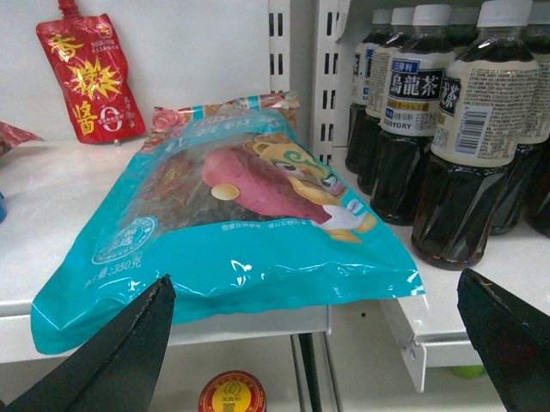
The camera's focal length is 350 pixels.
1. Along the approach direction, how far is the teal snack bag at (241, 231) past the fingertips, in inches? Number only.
3.9
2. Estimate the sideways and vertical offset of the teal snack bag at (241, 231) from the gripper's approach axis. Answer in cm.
left 3.5, down 4.3
